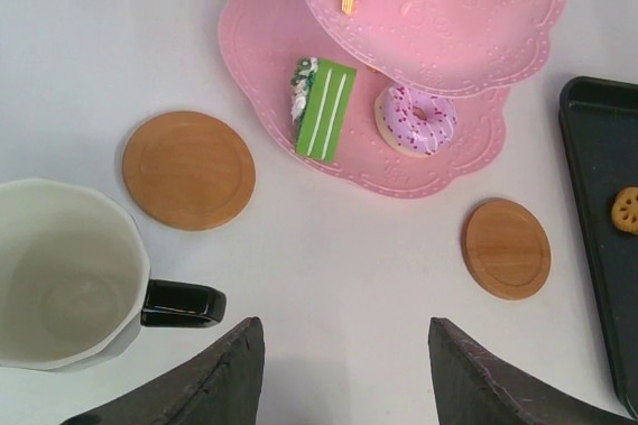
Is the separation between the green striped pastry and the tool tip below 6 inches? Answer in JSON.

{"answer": false}

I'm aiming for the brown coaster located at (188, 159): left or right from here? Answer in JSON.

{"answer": "left"}

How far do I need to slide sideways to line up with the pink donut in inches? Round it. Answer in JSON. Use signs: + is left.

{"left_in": -2}

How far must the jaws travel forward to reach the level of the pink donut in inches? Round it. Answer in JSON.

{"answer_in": 10}

